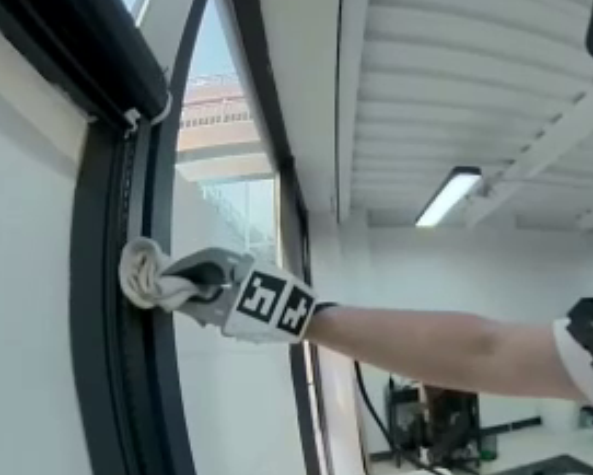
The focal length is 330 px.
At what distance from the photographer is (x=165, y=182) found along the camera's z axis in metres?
0.466

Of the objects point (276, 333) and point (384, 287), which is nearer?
point (276, 333)

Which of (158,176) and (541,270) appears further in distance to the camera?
(541,270)

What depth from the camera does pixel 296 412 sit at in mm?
1610

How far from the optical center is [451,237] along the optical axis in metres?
3.058

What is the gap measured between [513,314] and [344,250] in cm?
177.0

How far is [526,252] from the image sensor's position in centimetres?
290.8

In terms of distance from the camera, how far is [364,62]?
1637 mm

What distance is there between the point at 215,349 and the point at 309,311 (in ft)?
1.635

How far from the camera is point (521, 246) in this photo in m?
2.942

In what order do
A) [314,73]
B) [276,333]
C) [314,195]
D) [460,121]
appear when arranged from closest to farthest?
1. [276,333]
2. [314,73]
3. [460,121]
4. [314,195]

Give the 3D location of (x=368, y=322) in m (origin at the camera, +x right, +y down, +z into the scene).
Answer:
(0.086, 0.104, 0.394)

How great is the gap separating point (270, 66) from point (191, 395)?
1.330 m

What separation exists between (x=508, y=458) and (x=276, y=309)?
2.724m

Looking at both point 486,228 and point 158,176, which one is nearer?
point 158,176

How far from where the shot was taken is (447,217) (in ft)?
9.980

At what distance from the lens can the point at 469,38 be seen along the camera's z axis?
1.389 meters

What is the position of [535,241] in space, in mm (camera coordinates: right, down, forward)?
(2474, -92, 2947)

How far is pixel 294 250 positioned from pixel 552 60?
1.846m

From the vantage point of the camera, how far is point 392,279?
294.8 centimetres

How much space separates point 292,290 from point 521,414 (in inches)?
123.44

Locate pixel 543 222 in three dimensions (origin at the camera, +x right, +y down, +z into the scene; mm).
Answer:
(2639, -330, 3025)

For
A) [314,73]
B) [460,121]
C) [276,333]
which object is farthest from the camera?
[460,121]
